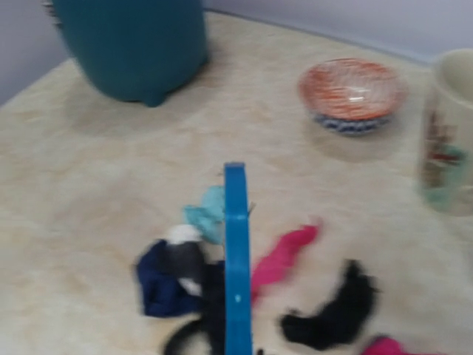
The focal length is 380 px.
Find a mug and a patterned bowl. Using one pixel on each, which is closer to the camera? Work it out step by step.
Mug: pixel (446, 168), depth ≈ 30.2 cm
Patterned bowl: pixel (352, 95), depth ≈ 45.8 cm
Comparison: 30.2 < 45.8
Closer to the camera: mug
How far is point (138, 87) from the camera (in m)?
0.507
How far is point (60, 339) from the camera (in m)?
0.324
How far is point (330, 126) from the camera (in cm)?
40.1
